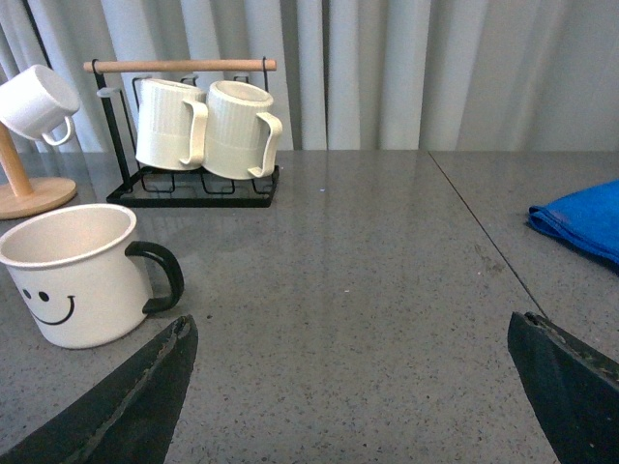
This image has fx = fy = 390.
Q1. Find: distance between gripper tips and the cup seen at column 73, row 260. In centimetres, please. Answer in a sentence.
A1. Distance from the claw tips to the cup seen at column 73, row 260 is estimated at 23 cm.

Q2. Tool tip moves 17 cm along its heading. Still short of the small white mug seen at column 172, row 108 afterwards? (yes/no)
A2. Yes.

